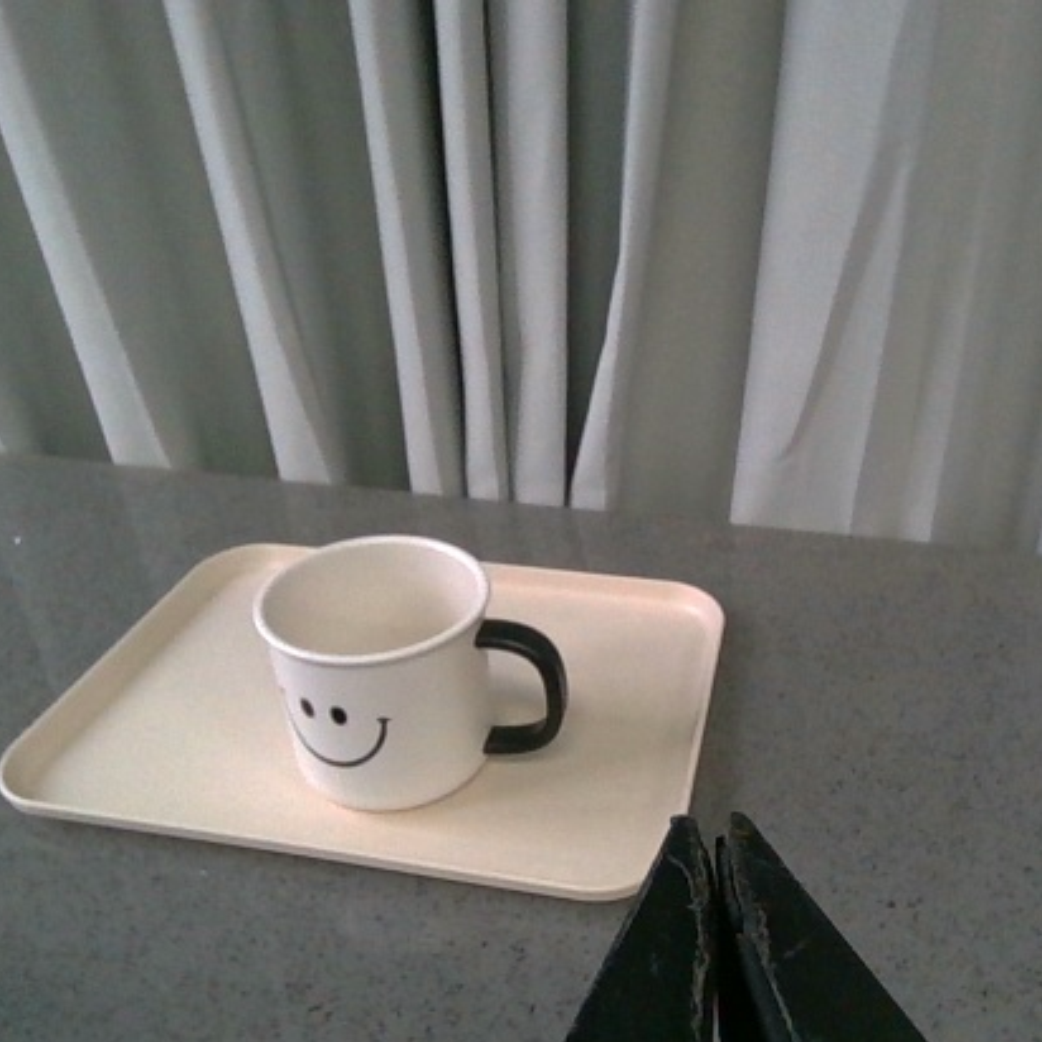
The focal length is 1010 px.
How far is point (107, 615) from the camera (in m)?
0.571
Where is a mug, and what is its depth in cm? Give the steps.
Position in the image: (373, 625)
Opposite edges: (372, 537), (455, 786)
Span in the image = sqrt((455 - 372)^2 + (786 - 537)^2) = 262 px
Real span ≈ 11.7 cm
Depth = focal length * real span / span in the image = 1010 * 11.7 / 262 = 45.1 cm
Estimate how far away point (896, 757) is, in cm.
46.3
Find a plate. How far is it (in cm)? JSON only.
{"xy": [165, 744], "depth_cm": 47.1}
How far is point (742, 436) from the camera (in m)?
0.621
